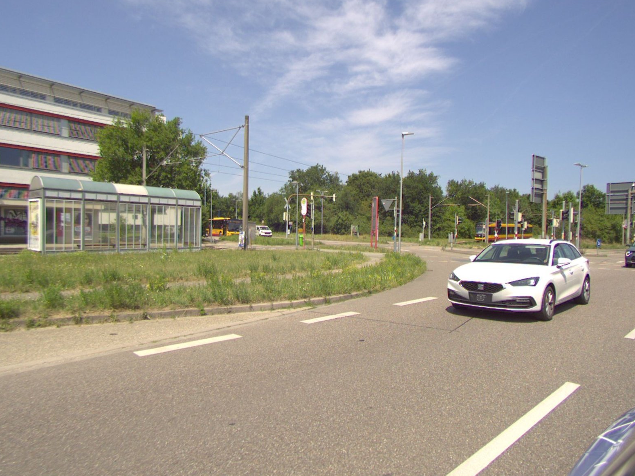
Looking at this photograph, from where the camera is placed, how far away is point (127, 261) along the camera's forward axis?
42.6 feet

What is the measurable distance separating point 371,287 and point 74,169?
36.0 meters

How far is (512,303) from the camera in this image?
7.51m

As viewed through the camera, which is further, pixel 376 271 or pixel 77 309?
pixel 376 271

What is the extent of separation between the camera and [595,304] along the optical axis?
926cm

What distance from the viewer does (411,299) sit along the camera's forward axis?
9853 millimetres

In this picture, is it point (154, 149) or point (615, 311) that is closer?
point (615, 311)

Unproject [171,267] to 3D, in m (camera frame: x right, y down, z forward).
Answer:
(-4.59, 0.88, 12.39)

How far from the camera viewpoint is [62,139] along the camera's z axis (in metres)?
35.5

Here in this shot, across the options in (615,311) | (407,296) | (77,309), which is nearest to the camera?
(77,309)

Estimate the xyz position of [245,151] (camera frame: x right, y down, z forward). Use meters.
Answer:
(-4.08, -4.65, 22.48)

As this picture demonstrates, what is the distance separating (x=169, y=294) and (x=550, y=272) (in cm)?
707

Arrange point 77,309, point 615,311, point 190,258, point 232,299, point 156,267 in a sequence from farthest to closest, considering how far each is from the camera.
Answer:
point 190,258
point 156,267
point 615,311
point 232,299
point 77,309

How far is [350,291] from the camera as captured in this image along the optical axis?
10.2 m

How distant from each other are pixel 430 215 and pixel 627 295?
57170 millimetres

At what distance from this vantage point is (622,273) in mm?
17099

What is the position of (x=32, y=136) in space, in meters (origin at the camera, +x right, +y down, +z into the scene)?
(-24.93, -8.53, 33.61)

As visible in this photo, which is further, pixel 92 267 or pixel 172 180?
pixel 172 180

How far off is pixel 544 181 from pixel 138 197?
26060 mm

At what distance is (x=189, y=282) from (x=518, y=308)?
24.3ft

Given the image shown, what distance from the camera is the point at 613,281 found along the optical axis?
13968 mm

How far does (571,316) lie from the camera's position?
8.00 meters

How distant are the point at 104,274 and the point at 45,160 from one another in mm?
32621
